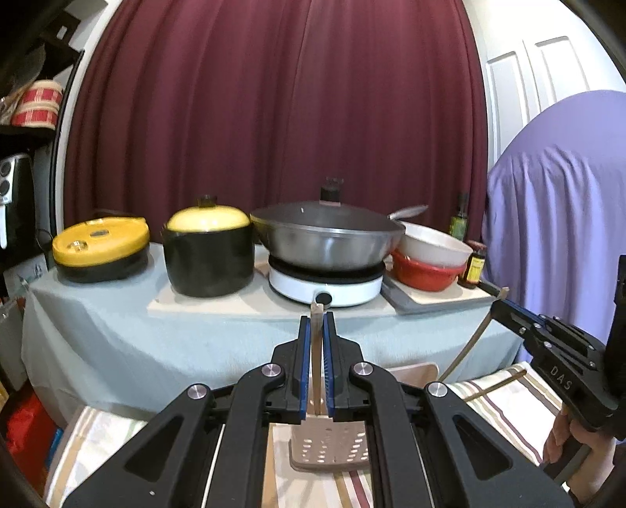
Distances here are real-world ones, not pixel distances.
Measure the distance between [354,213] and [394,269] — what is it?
0.22 meters

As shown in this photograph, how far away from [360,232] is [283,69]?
0.71 metres

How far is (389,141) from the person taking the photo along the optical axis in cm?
78.7

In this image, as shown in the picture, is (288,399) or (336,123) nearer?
(288,399)

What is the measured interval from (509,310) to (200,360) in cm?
42.2

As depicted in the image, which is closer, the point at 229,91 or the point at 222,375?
the point at 222,375

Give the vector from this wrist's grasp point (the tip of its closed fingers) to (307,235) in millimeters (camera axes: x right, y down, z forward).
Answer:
(-13, -80, 256)

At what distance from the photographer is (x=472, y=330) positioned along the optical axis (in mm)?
450

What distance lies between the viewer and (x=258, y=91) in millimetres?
667

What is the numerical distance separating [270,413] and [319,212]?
1.287 feet

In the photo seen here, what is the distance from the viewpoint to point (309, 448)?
0.22 m

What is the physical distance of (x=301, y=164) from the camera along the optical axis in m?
0.76

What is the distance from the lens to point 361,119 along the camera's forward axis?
29.30 inches

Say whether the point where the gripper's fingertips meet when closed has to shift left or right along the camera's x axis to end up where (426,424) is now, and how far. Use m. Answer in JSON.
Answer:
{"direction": "right", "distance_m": 0.036}

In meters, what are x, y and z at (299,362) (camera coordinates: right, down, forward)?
(-0.006, 0.039, 0.088)

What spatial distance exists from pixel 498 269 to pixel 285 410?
932 millimetres

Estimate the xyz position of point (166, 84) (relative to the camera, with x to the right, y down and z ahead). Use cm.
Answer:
(-54.0, -64.9, 55.5)

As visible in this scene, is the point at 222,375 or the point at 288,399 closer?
the point at 288,399

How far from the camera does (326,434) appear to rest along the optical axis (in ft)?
0.68

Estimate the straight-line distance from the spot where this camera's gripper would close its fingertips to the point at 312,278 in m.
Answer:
0.30

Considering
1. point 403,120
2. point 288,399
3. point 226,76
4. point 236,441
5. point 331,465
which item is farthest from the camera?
point 403,120

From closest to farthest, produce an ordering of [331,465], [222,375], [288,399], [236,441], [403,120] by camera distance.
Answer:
[236,441] → [288,399] → [331,465] → [222,375] → [403,120]

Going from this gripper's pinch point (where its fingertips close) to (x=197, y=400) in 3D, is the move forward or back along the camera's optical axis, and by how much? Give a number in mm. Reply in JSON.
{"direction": "back", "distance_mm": 70}

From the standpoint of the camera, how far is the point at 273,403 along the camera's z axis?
6.7 centimetres

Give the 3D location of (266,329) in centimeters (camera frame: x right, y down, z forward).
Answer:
(-8.8, 11.8, 41.2)

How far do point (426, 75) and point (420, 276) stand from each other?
0.88 m

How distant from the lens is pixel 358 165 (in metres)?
0.81
